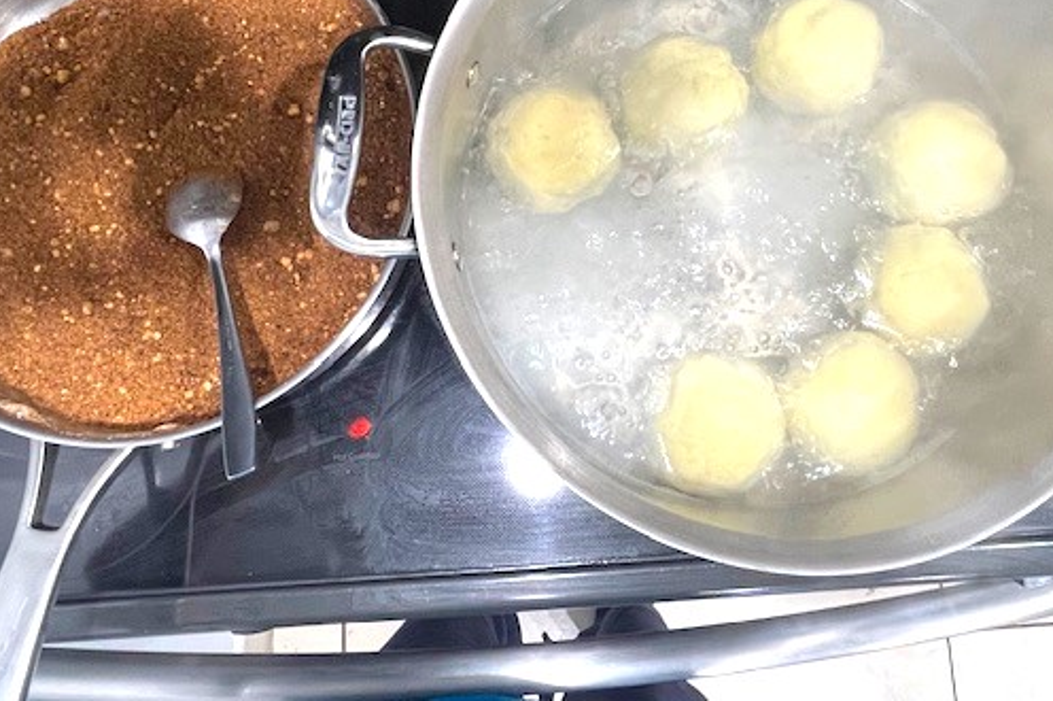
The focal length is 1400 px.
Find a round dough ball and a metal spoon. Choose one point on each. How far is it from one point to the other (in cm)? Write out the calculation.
Round dough ball: pixel (854, 402), depth ≈ 63.4 cm
Metal spoon: pixel (206, 232), depth ≈ 64.0 cm
Gap across the image ≈ 30.6 cm
Depth gap = 64.0 - 63.4 = 0.6 cm
Straight-line distance = sqrt(gap across the image^2 + depth gap^2) = sqrt(30.6^2 + 0.6^2) = 30.6 cm
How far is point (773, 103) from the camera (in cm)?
70.4
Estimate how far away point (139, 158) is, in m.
0.673
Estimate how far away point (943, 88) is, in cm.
72.0
